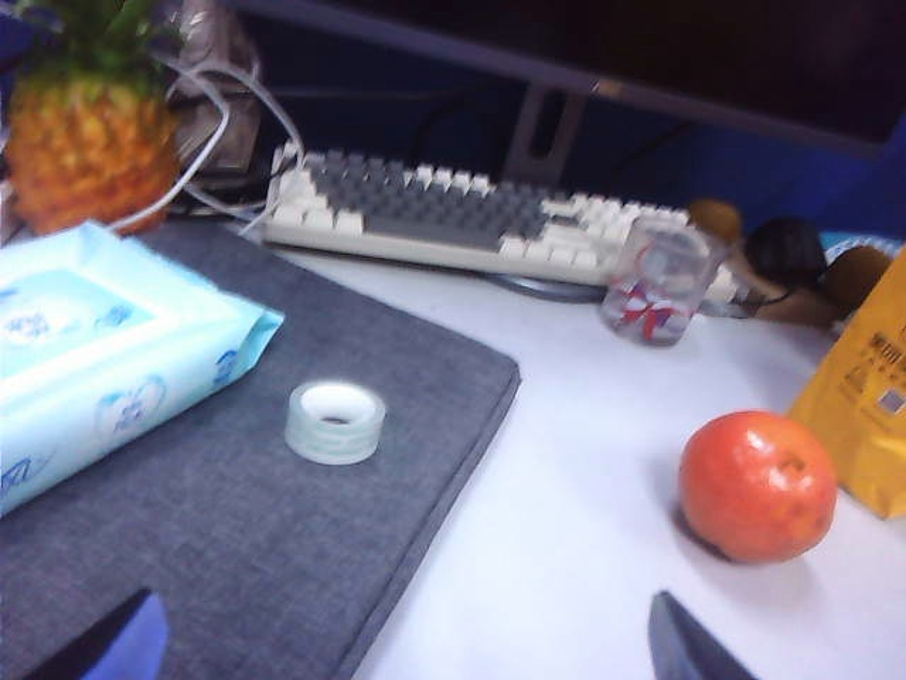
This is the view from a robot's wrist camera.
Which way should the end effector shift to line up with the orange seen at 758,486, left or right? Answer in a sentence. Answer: I'm going with right.
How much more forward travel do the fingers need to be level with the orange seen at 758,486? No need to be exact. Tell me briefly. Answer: Around 0.18 meters forward.
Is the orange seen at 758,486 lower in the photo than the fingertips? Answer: No.
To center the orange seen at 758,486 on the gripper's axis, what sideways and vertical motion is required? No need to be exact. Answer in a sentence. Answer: You'd move 0.15 meters right and 0.13 meters down.
